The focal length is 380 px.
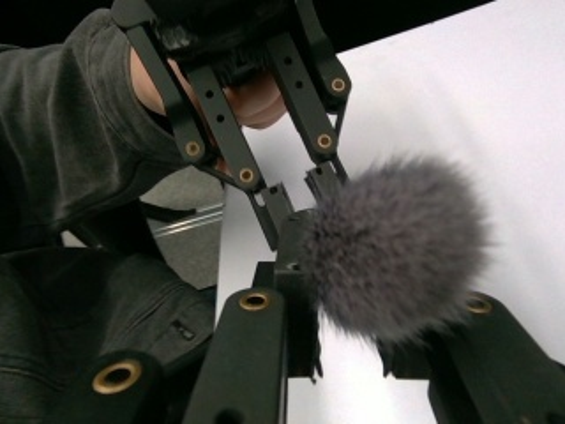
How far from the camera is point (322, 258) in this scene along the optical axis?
7.5 cm

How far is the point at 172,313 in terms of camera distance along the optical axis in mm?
321

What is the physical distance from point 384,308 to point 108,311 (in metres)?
0.34

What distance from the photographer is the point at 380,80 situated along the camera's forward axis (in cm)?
38.4

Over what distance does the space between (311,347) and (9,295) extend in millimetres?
305

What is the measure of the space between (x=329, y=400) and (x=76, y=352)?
0.23 meters

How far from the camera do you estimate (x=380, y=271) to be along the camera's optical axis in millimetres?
64

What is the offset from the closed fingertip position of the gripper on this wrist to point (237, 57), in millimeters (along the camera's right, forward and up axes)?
(-33, 45, 71)

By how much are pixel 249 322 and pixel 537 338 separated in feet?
0.59

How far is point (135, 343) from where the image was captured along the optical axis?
312 mm

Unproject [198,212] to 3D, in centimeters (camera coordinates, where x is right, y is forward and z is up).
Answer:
(-29.0, 135.4, -0.3)

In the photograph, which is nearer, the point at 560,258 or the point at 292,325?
the point at 292,325

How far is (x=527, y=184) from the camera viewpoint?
24.5 cm

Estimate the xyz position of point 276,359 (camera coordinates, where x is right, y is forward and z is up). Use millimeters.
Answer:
(-1, 60, -23)

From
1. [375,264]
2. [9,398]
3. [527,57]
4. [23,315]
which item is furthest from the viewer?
[527,57]

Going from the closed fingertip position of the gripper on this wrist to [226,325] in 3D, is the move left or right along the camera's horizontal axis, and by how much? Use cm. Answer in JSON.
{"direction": "left", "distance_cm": 2.5}

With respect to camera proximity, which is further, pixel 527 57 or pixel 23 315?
pixel 527 57

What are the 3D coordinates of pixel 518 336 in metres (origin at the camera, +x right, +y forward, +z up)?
(0.040, 0.062, -0.021)

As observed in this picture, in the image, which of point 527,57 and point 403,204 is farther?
point 527,57

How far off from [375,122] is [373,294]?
30.2 centimetres

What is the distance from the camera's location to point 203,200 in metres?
1.39

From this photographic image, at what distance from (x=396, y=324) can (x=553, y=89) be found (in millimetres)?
325

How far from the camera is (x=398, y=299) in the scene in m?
0.06

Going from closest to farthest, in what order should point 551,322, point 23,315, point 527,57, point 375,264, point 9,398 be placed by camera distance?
point 375,264
point 551,322
point 9,398
point 23,315
point 527,57

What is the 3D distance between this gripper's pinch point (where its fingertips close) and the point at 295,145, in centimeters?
25.7

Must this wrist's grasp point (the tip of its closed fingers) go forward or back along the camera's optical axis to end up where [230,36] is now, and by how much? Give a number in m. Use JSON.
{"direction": "forward", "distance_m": 0.039}

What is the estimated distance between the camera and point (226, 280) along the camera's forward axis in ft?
0.92
